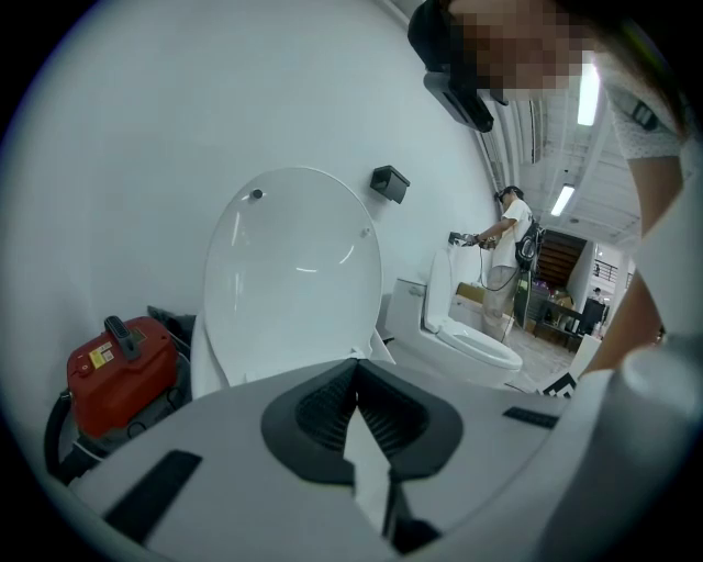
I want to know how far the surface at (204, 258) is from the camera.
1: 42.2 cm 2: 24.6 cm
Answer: 1
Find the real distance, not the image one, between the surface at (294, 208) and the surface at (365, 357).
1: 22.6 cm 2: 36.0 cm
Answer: 2
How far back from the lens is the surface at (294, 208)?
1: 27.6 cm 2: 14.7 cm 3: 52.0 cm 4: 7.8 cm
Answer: 1
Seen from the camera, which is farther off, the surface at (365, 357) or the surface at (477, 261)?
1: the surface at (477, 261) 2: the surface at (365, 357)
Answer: 1
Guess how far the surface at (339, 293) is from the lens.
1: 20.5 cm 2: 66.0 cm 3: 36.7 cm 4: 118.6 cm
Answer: 3
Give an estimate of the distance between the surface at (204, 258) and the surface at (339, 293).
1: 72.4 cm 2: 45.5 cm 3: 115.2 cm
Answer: 2
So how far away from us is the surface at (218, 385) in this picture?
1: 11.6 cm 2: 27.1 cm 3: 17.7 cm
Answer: 3
